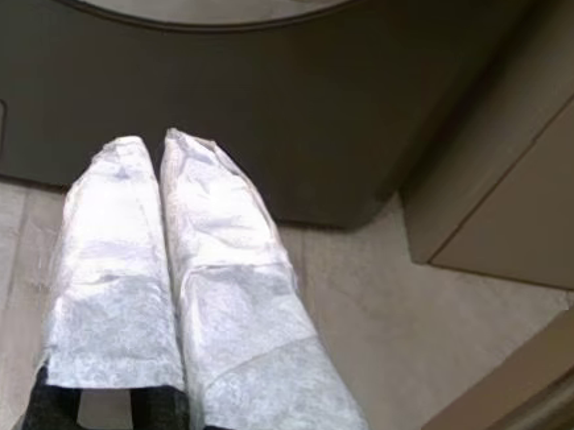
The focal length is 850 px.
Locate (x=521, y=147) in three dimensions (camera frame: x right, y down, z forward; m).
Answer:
(0.211, -0.065, 0.870)

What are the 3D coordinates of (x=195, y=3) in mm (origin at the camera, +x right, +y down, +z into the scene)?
(-77, -176, 705)

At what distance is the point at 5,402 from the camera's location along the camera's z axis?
776mm

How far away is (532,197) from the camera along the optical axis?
3.045 ft

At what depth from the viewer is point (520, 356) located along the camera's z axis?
62.7cm

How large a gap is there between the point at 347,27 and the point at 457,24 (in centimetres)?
9.1

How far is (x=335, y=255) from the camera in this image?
1.000m

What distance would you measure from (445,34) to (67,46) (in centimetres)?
32.8

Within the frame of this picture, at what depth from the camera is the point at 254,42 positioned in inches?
29.80

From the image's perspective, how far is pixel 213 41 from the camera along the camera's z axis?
75.3 cm

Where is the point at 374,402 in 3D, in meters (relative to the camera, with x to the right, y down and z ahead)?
(0.081, 0.188, 0.908)

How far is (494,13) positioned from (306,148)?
0.700 feet

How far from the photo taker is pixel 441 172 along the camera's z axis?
0.987 metres

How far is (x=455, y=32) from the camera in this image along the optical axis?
2.540 ft

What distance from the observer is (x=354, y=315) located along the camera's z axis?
961mm

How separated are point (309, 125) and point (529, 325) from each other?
359 mm

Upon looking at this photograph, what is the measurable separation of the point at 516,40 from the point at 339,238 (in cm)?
28.7
